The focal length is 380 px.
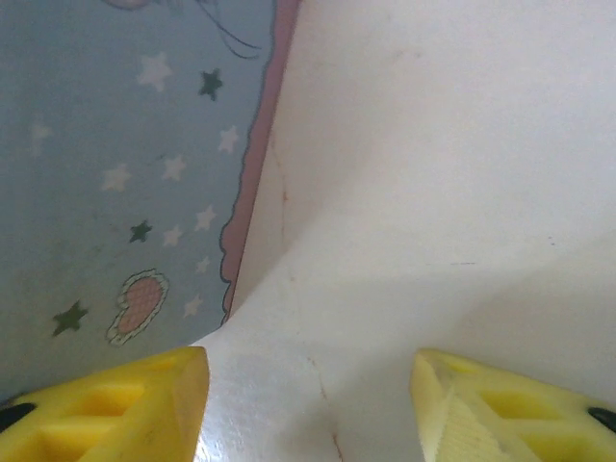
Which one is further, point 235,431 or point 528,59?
point 235,431

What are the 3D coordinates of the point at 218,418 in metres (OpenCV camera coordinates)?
(-0.030, 0.067, 0.133)

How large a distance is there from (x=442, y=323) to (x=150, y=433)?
65 mm

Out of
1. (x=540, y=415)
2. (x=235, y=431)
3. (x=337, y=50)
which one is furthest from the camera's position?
(x=235, y=431)

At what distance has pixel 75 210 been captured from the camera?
6.5 centimetres

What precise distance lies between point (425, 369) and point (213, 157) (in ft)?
0.225

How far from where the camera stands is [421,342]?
9.2 centimetres

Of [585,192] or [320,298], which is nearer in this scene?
[585,192]

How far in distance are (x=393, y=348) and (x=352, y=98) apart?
63mm

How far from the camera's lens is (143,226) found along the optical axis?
0.258 feet

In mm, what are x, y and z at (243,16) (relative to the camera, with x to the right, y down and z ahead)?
(-13, -45, 79)

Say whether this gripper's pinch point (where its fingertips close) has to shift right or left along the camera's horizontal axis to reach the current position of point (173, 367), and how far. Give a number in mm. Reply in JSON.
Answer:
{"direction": "left", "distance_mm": 29}

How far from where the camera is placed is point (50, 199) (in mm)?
61

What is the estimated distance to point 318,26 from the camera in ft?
0.298

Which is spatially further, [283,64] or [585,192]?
[283,64]

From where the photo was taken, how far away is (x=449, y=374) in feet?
0.247

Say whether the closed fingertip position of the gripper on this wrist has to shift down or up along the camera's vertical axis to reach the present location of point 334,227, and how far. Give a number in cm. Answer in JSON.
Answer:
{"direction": "up", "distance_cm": 3.5}

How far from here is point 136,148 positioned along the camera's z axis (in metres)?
0.070

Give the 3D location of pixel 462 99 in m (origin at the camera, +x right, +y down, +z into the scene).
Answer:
(0.033, -0.027, 0.078)

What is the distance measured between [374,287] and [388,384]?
0.026 m

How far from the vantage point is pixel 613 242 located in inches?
2.76

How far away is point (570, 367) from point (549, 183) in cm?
3.8

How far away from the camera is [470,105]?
78mm

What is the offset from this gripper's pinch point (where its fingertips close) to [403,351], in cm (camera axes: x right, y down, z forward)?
(2.3, -0.3, 0.1)

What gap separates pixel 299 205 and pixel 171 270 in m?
0.037

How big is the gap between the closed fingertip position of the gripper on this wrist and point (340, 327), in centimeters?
1.4

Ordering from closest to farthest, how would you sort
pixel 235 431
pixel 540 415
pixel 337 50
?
pixel 540 415
pixel 337 50
pixel 235 431
